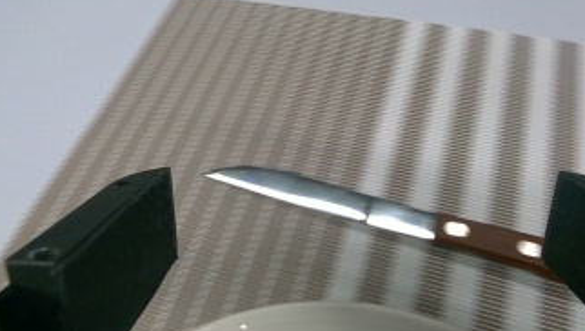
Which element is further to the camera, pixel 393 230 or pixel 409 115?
pixel 409 115

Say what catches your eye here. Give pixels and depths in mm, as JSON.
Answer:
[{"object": "knife", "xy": [378, 213], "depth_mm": 165}]

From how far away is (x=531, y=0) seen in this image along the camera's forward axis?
0.670ft

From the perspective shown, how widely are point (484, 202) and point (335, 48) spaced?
4.33 inches

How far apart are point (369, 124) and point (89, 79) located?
6.50 inches

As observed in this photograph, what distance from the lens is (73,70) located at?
0.241 metres

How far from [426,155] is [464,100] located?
0.036 m

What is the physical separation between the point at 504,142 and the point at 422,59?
0.060 m

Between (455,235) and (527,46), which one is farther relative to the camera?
(527,46)

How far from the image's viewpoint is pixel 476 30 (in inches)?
7.85

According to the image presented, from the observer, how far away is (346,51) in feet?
0.684

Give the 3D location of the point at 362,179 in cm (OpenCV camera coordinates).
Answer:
(3.1, 0.6, 17.4)

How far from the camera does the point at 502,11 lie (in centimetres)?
20.4

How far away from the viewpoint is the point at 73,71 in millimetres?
241

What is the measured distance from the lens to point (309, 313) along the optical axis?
0.129 m

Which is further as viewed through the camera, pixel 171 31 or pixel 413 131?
pixel 171 31

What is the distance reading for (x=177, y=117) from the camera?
0.209 meters

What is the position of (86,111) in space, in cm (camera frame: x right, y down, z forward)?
(-11.3, -3.0, 22.5)
